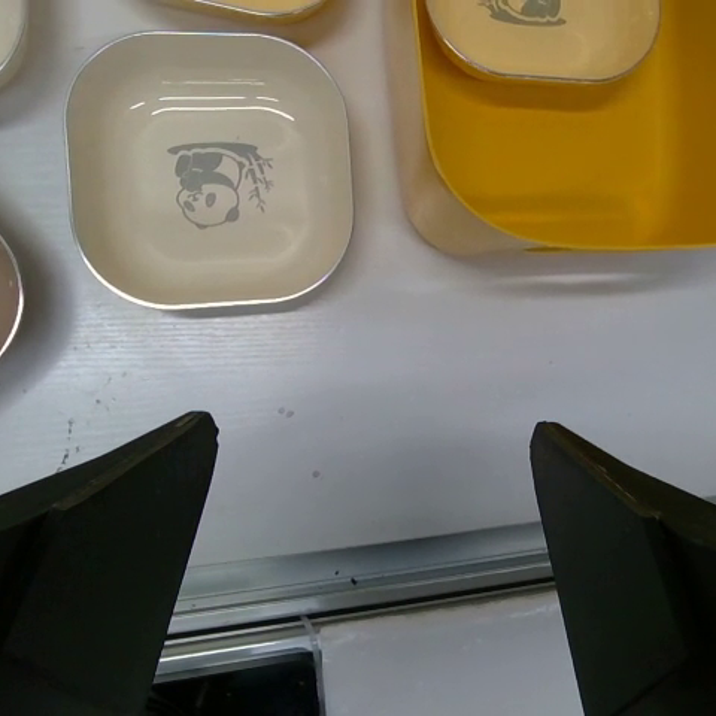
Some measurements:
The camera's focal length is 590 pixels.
**Question:** If you push the cream plate at [564, 41] toward the centre of the photo, on which side of it are you, left or right?
**Answer:** right

**Question:** Suppose the cream plate at [564, 41] and a cup placed at the exact middle of the image trade positions. Which way does the cup travel, right or left?
**Answer:** right

